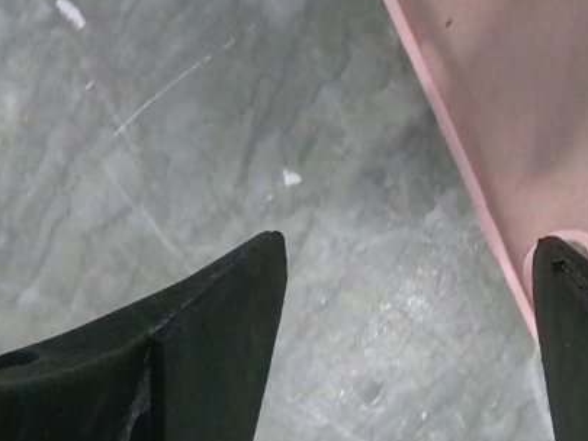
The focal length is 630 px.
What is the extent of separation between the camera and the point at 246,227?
18.4 centimetres

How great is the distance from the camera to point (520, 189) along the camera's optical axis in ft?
0.545

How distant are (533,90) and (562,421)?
0.085m

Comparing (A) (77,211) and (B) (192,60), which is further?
(A) (77,211)

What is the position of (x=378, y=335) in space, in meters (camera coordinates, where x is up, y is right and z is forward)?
(-0.035, 0.026, 0.191)

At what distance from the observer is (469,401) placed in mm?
196

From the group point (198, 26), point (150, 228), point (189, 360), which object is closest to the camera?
point (189, 360)

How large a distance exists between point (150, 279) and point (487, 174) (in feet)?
0.329

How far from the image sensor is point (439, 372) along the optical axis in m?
0.194

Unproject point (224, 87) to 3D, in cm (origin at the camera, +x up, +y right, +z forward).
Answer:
(3.5, -1.7, 16.8)

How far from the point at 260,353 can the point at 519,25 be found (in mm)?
99

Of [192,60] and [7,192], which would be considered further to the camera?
[7,192]

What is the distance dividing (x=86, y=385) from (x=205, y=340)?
0.033m

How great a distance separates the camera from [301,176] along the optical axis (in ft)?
0.574

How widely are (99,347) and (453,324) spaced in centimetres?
12.2

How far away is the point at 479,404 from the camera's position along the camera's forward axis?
0.643ft

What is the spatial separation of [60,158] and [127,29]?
4.1cm

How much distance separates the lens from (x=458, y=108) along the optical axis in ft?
0.524

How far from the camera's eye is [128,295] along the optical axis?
19.8 cm

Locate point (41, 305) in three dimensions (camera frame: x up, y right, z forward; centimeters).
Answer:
(-2.4, -7.0, 20.3)

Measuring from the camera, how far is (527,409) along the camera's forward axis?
0.195 metres

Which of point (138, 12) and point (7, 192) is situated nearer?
point (138, 12)

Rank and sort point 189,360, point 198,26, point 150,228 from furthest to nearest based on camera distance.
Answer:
point 150,228, point 198,26, point 189,360
